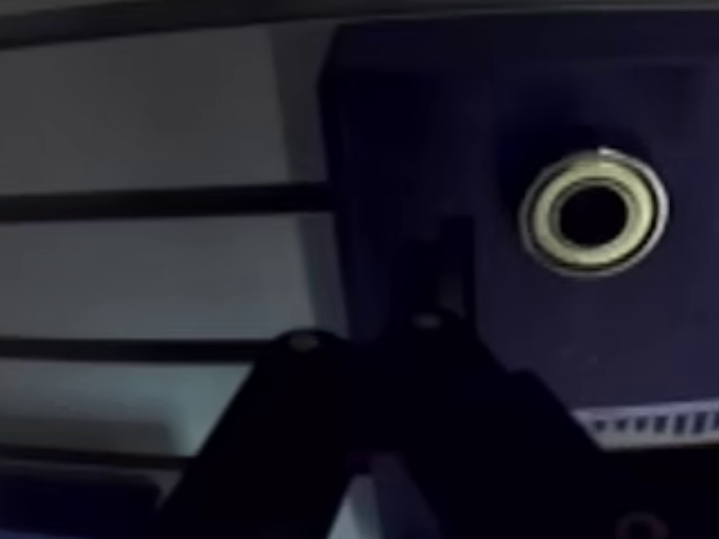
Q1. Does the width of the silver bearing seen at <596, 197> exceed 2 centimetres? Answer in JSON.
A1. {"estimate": true}

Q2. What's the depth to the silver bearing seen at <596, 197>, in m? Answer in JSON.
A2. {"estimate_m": 0.197}

